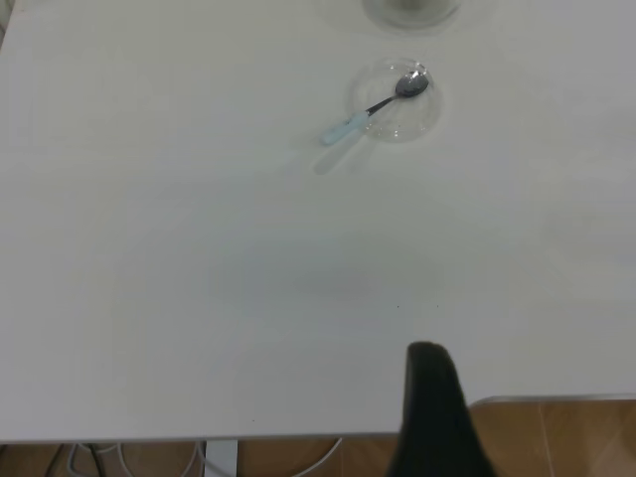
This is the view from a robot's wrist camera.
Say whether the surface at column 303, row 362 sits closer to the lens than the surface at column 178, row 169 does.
yes
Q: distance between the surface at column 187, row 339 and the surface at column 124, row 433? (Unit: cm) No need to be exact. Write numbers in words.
eight centimetres
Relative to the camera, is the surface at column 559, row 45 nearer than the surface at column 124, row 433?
no
